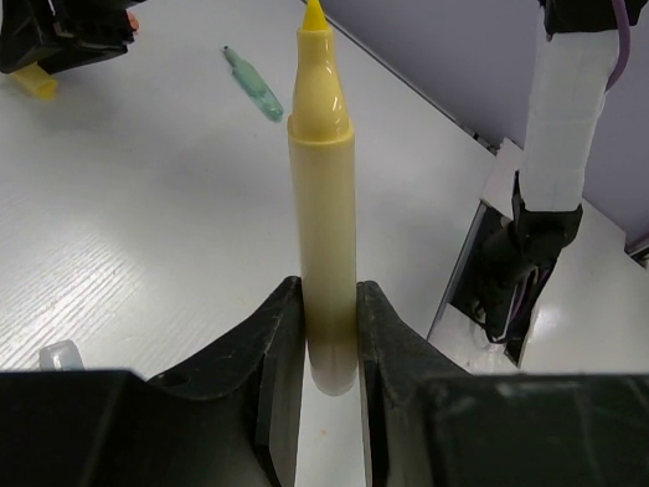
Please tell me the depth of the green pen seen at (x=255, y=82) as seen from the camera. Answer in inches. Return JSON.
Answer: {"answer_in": 23}
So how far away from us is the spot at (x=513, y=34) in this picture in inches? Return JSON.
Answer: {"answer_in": 28}
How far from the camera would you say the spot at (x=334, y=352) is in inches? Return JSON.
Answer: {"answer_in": 5}
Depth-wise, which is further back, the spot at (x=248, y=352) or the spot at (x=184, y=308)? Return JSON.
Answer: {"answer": "spot at (x=184, y=308)"}
